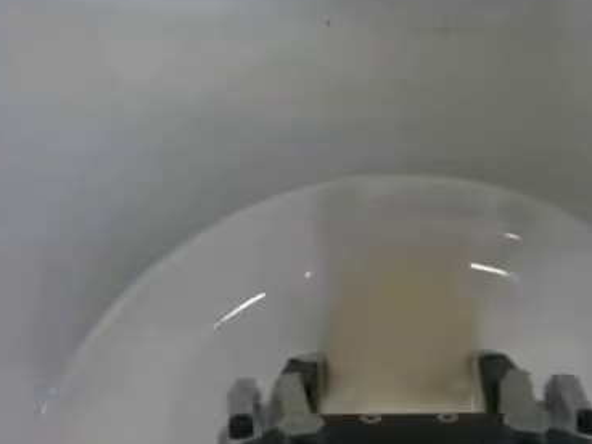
**What is the distance between the camera and the spot at pixel (578, 36)?**
224 mm

**How distant is the spot at pixel (507, 192) from the spot at pixel (578, 36)?**
83 mm

**How far from the camera would you say the spot at pixel (306, 23) is?**
231 mm

**The spot at pixel (98, 221) and the spot at pixel (86, 15): distance?**
86 mm

**Where along the depth axis is the spot at pixel (86, 15), counting from the camera?**
237 mm

**What distance is the spot at pixel (507, 192) from the camera at?**
207 mm

